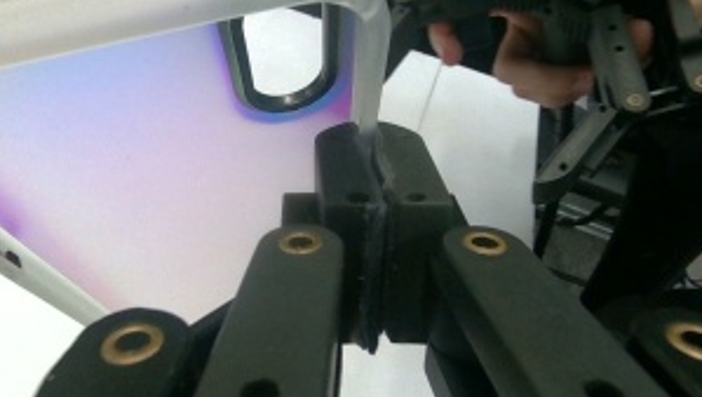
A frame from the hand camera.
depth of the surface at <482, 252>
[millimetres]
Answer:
approx. 79 millimetres
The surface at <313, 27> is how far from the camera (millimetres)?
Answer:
approx. 530 millimetres
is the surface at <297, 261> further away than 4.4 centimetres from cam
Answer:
yes
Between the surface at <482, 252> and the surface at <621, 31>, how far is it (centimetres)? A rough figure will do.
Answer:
approx. 17 centimetres
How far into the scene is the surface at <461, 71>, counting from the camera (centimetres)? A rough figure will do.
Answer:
approx. 54 centimetres
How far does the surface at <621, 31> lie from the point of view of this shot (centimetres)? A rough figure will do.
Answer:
approx. 21 centimetres
